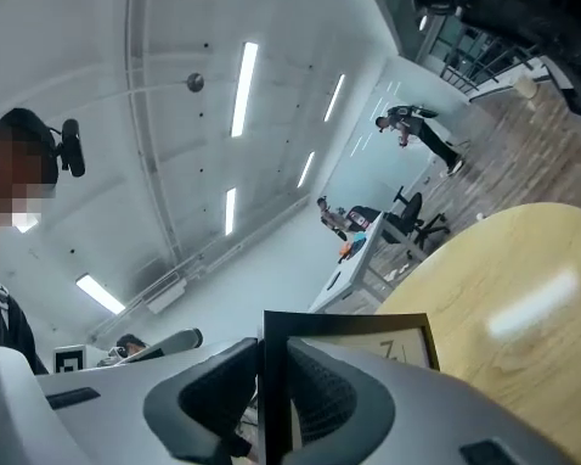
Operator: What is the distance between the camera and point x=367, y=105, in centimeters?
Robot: It's about 459.9cm away.
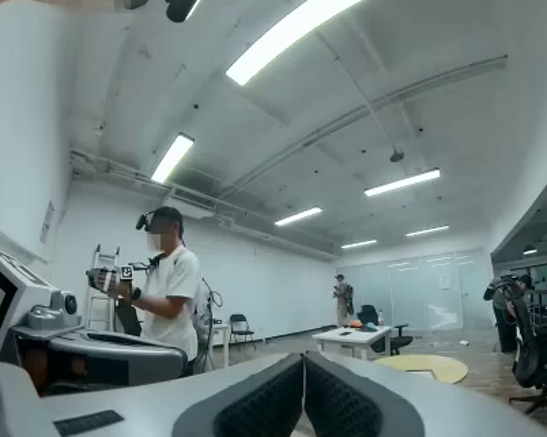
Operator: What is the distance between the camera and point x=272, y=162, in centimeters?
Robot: It's about 346.0cm away.
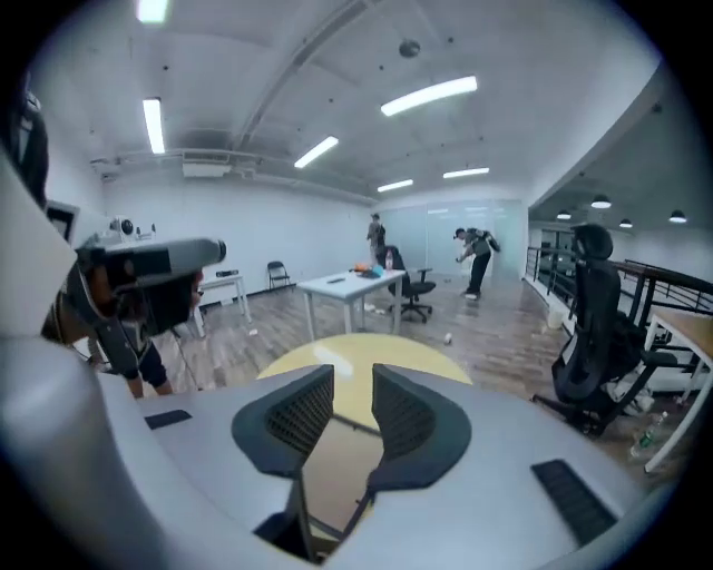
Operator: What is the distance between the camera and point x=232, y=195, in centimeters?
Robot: It's about 326.0cm away.
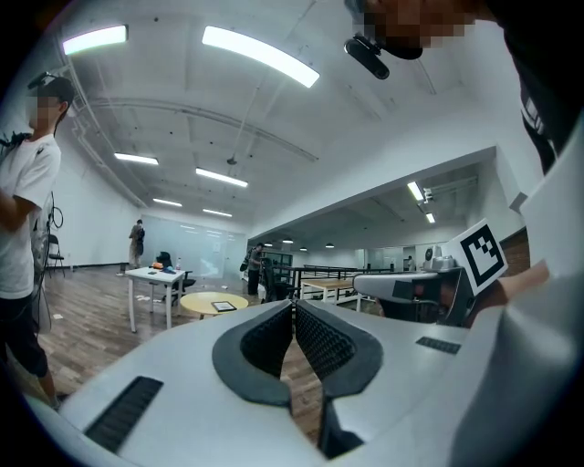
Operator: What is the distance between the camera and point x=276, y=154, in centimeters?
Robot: It's about 318.5cm away.
